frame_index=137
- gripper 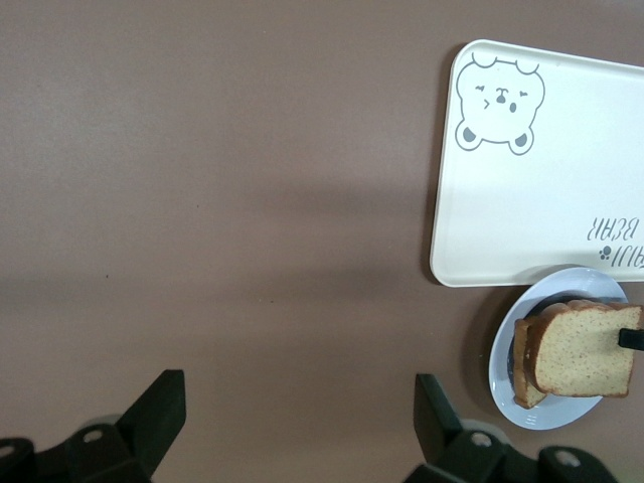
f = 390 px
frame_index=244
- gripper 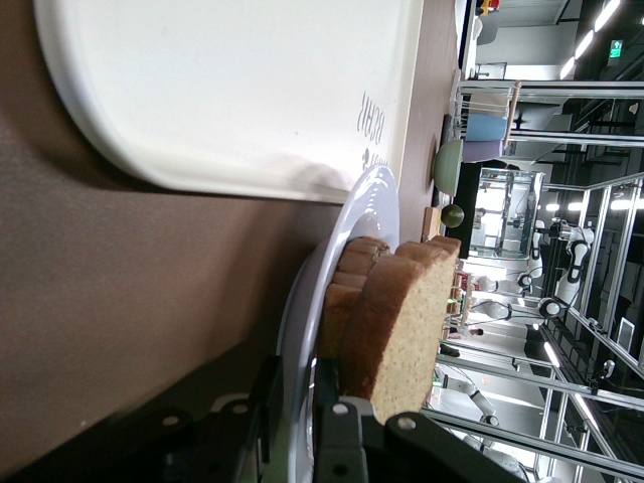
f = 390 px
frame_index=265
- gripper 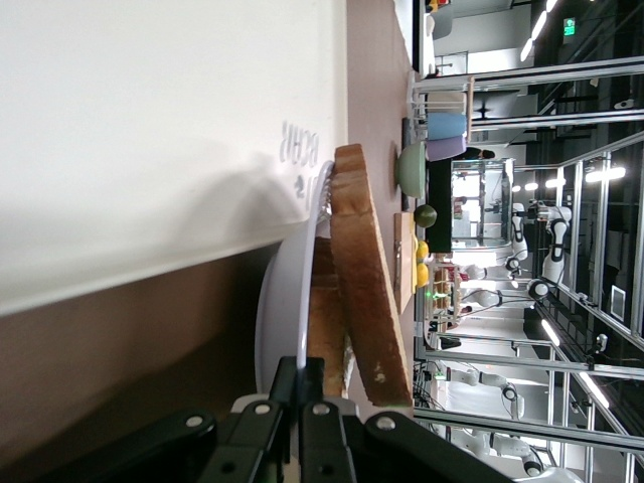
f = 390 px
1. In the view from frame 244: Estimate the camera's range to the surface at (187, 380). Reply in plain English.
It's roughly 0.137 m from the lens.
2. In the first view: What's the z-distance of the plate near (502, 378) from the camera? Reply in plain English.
About 0.477 m.
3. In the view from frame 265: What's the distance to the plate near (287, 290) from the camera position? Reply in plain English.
Estimated at 0.166 m.
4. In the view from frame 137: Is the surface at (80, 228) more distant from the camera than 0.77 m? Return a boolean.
false
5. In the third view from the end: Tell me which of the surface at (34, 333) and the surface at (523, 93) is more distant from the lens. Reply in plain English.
The surface at (523, 93) lies farther out.
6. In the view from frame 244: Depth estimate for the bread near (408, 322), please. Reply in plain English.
It's roughly 0.175 m from the lens.
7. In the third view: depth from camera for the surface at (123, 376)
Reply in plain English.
Around 0.145 m.
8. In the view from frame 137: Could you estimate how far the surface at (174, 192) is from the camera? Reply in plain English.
0.363 m or so.
